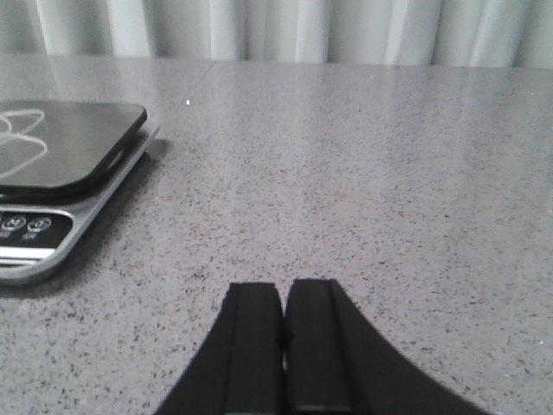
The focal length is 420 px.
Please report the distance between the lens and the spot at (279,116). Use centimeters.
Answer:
46.1
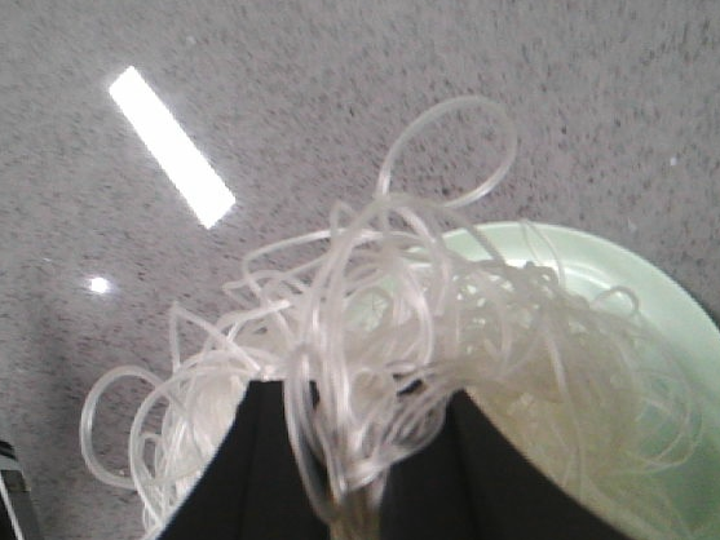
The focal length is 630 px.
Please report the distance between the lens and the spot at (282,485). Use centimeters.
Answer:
8.1
